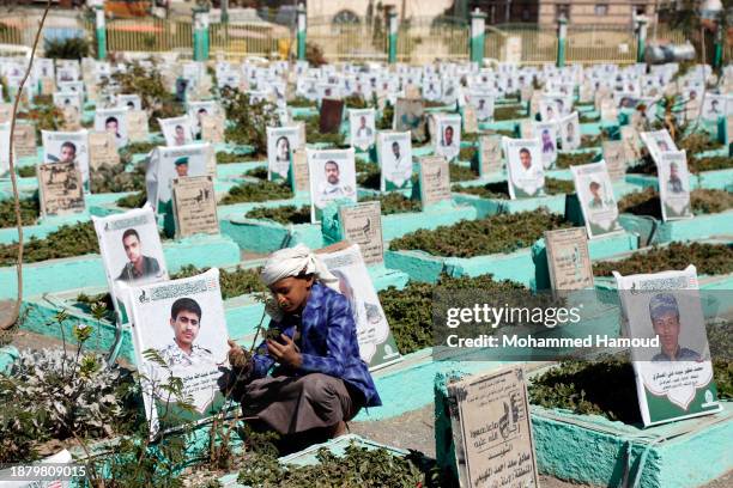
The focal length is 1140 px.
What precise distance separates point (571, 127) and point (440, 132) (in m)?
2.77

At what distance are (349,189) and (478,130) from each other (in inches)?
396

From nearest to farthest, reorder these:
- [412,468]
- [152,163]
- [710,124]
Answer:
1. [412,468]
2. [152,163]
3. [710,124]

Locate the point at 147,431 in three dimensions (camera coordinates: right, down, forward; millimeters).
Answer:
(-932, 800, 4867)

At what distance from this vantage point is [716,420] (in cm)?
548

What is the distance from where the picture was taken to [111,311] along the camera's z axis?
7488 mm

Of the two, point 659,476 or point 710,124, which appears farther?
point 710,124

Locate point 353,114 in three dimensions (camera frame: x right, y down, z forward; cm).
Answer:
(-18, -181, 1590)

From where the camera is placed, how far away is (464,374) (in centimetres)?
470

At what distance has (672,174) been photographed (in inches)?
434

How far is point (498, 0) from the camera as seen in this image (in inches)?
2472

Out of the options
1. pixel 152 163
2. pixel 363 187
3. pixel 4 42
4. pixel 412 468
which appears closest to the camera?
pixel 412 468

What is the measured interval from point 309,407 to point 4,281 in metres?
4.24

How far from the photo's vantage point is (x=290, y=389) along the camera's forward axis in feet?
16.9

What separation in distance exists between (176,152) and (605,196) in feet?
12.6

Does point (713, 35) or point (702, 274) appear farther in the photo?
point (713, 35)

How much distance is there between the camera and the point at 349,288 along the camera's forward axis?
6414 millimetres

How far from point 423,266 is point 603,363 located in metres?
3.08

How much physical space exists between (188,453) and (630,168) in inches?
419

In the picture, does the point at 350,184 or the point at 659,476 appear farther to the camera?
the point at 350,184

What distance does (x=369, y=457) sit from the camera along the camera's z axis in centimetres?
502

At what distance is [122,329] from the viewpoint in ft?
23.2

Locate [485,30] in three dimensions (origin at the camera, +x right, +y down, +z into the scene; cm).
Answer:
(506, -907, 4841)
